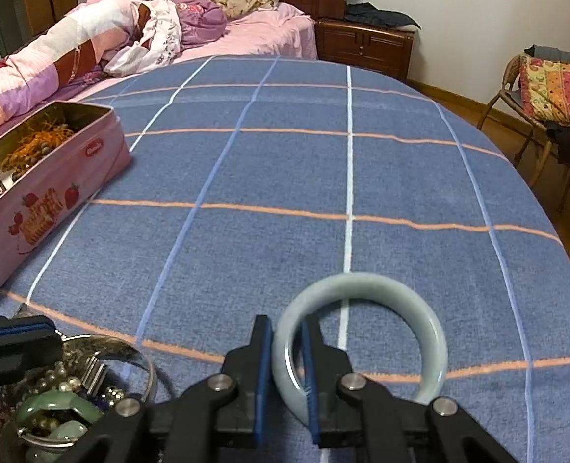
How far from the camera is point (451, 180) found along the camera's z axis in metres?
0.18

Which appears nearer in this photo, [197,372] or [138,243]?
[197,372]

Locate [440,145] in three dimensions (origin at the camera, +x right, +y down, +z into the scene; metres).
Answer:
(0.124, -0.070, 0.211)

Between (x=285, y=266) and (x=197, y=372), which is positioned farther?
(x=285, y=266)

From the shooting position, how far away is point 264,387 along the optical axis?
80 mm

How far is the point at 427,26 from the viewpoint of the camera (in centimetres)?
139.9

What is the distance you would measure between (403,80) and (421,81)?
1.464 ft

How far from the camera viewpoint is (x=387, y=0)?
4.512 feet

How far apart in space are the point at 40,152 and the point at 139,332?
200 mm

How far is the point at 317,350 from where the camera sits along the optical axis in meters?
0.10

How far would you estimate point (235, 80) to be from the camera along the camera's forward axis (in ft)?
0.99

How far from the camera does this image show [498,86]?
1.45 metres

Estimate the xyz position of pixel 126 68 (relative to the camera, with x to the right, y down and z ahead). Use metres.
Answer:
(-0.535, -0.566, 0.814)

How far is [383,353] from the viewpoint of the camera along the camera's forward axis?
11.4 cm

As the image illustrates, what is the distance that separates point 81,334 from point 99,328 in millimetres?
12

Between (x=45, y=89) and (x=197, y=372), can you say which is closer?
(x=197, y=372)

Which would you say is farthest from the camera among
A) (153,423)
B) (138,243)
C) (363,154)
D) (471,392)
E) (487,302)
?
(363,154)

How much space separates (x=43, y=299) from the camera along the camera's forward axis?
0.13m

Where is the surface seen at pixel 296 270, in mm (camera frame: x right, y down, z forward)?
(5, 19, 147)

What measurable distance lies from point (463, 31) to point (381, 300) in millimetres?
2044

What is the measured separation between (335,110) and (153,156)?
159mm

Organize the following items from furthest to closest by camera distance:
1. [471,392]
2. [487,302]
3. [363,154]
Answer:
[363,154] → [487,302] → [471,392]

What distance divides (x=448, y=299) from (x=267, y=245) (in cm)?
9.6
